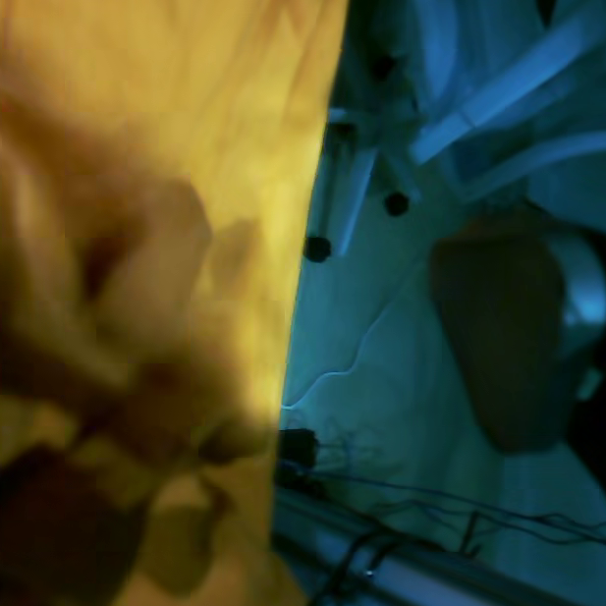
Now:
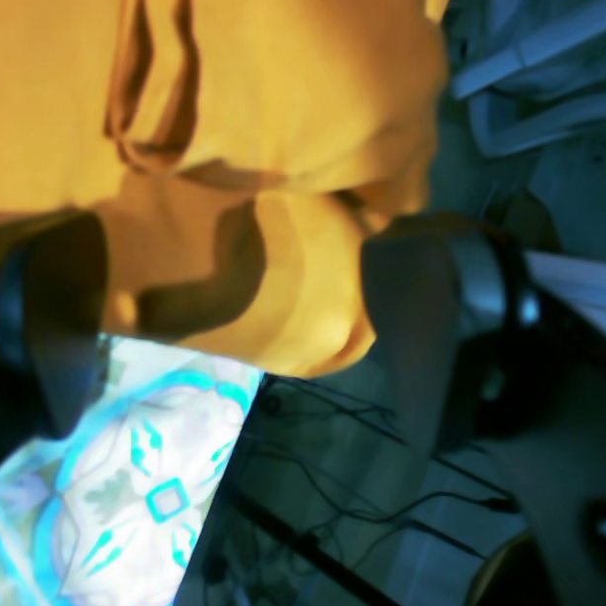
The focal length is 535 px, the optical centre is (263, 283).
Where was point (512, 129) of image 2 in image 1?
[482, 176]
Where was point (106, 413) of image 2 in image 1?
out of view
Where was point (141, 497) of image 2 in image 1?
out of view
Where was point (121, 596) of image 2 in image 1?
out of view
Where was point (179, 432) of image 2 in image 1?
out of view
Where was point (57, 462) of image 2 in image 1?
out of view
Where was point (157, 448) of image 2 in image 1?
out of view
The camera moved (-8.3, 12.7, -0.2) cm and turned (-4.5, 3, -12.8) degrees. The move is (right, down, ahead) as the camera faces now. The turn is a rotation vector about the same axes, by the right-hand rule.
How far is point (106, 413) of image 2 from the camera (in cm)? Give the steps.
Same point in image 1: out of view, so can't triangulate
Depth by eye ≈ 15.5 cm
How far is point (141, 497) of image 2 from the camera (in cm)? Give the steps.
Same point in image 1: out of view, so can't triangulate
Depth by eye ≈ 16.7 cm
